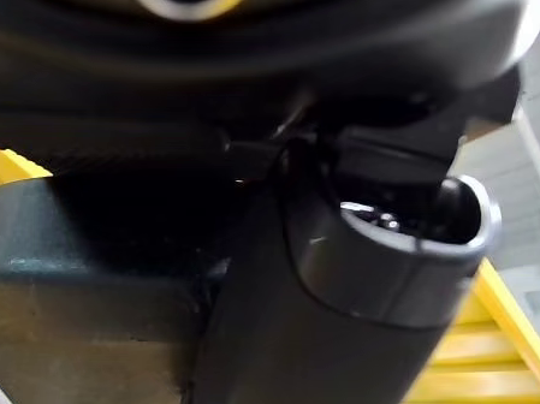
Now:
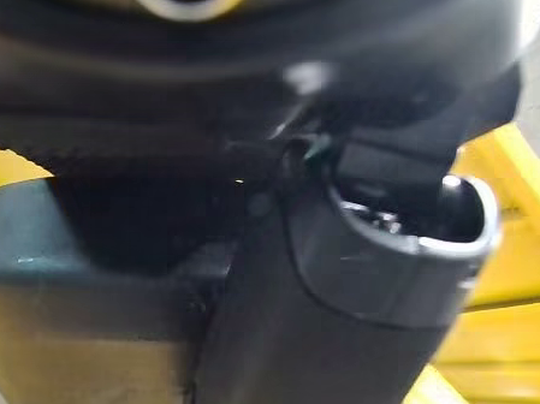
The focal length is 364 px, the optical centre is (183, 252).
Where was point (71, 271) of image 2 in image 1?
moved
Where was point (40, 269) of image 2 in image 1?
moved
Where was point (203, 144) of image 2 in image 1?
on the gripper
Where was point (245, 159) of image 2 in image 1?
on the gripper
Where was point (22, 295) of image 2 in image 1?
moved
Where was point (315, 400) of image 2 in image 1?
on the gripper
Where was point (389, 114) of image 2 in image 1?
on the gripper
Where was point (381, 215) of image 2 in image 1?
on the gripper
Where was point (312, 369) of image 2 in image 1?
on the gripper
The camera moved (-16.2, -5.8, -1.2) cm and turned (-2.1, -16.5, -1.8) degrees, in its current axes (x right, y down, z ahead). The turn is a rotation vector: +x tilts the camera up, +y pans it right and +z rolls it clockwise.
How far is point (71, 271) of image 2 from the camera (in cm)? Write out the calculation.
Same point in image 1: it moved, so can't triangulate
Depth ≈ 7.4 cm
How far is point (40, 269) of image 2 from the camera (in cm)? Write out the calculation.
Same point in image 1: it moved, so can't triangulate
Depth ≈ 7.4 cm
